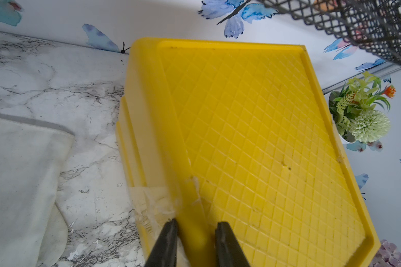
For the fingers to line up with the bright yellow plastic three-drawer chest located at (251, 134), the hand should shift 1.7 inches to the right.
